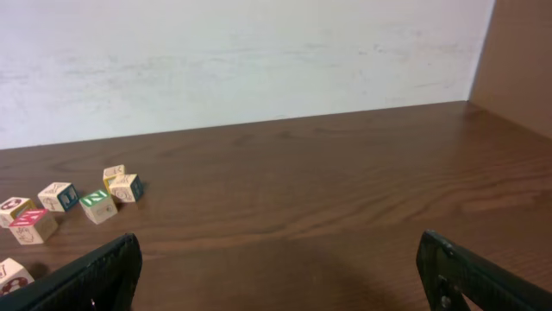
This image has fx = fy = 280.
Prompt: Test item: indicate whether the green-bordered white block located at (98, 204) is located left or right of the gripper.
Response: Should be left.

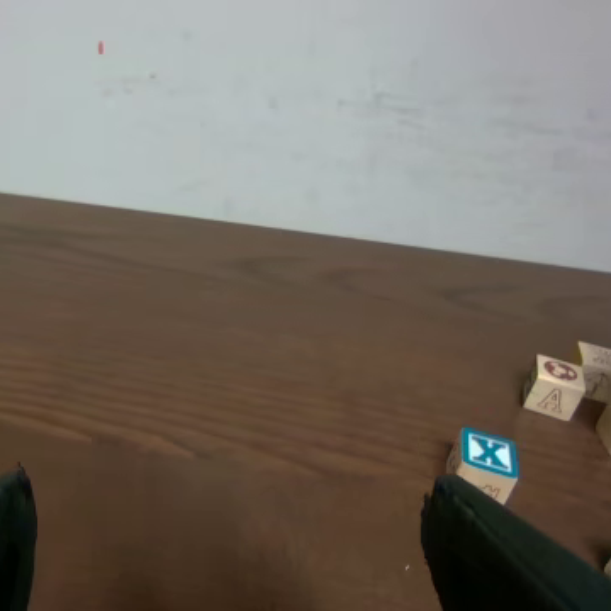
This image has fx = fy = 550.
Prompt: Test item: indicate whether the brown-marked cream block located at (554, 391) is located left or right of the gripper.
Response: Should be right.

